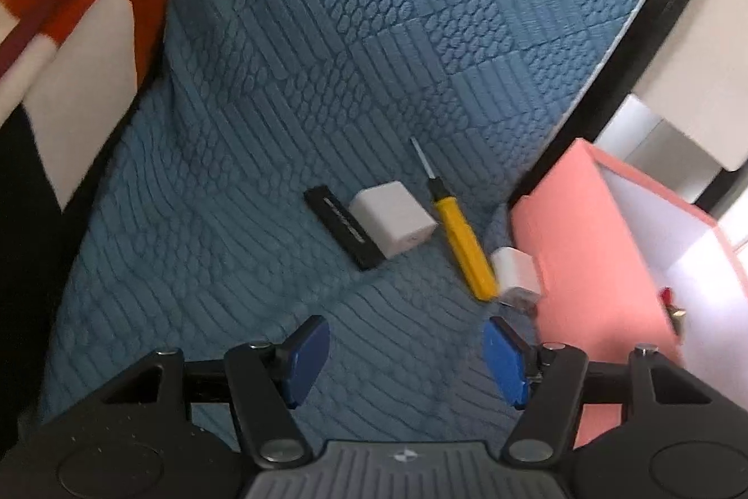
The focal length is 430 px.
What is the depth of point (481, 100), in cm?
37.4
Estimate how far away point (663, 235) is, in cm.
51.0
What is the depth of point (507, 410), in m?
0.293
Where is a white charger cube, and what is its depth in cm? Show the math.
Position in the image: (391, 215)
Edges: (370, 188), (416, 246)
Apparent span = √((416 − 370)² + (246 − 188)²) = 74 px
Actual span ≈ 6.2 cm
Depth = focal length × actual span ÷ apparent span = 430 × 6.2 ÷ 74 = 36.0 cm
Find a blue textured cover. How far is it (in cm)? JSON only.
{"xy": [344, 17], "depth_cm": 30.2}
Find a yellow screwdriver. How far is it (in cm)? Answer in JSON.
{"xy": [469, 253], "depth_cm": 36.6}
